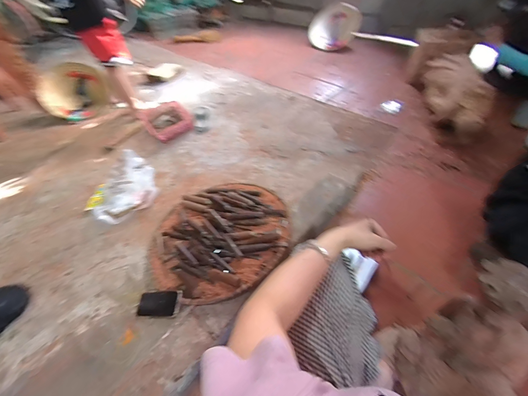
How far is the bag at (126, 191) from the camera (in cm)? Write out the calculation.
Edges: (145, 160), (103, 222)
Real size ≈ 31.1 cm
Size in the image = √((145 - 103)² + (222 - 160)²) = 75 px
Focal length ≈ 250 px
Distance from the camera = focal length · real size / size in the image = 250 · 31.1 / 75 = 103.7 cm
